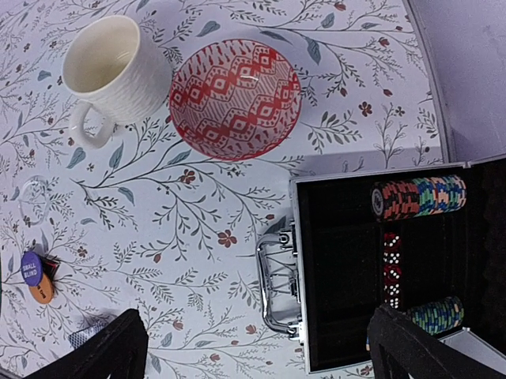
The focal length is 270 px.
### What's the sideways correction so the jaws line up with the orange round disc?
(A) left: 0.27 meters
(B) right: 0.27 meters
(A)

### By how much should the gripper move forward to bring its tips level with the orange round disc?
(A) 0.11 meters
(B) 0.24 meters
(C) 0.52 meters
(A)

